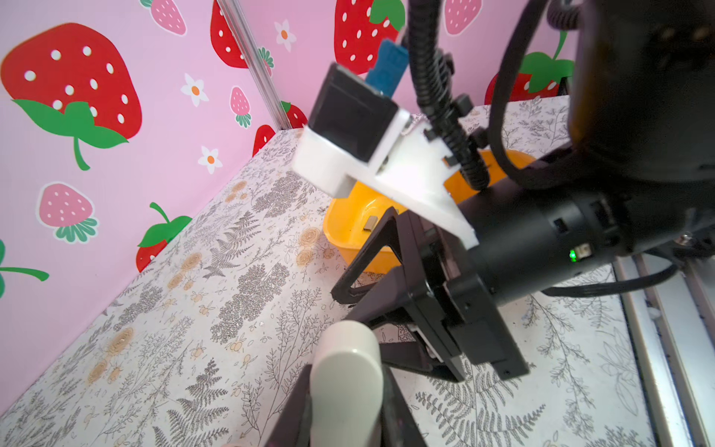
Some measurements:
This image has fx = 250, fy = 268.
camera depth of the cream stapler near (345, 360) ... 2.8 inches.
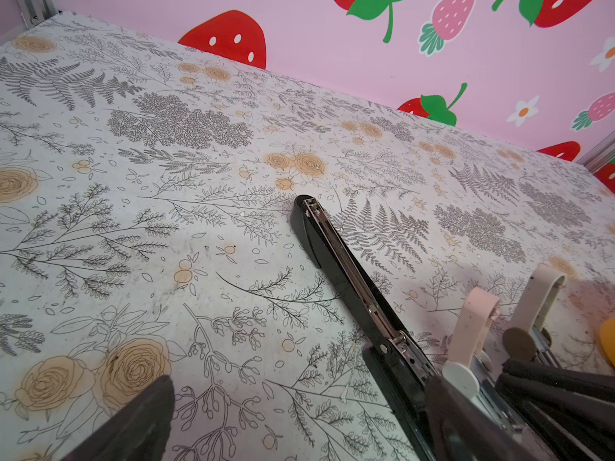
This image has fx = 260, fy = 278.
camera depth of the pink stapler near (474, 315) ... 6.9 inches.
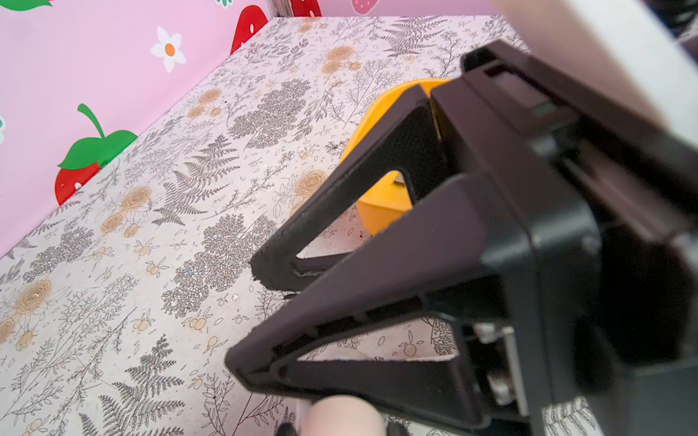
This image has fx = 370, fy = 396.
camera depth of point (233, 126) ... 20.9 inches.
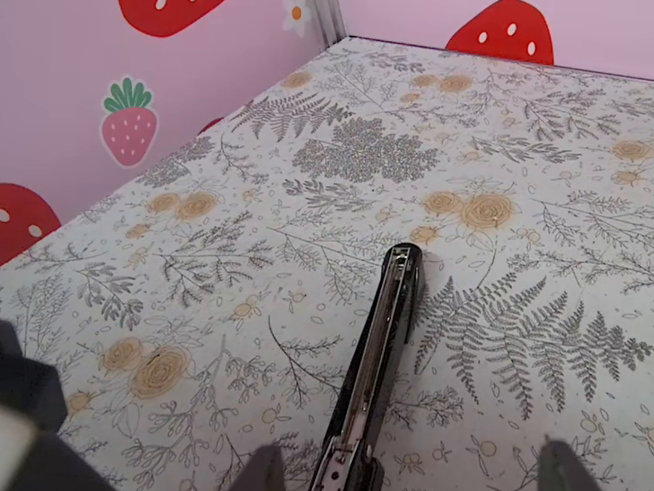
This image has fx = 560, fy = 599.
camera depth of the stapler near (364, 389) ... 13.1 inches.
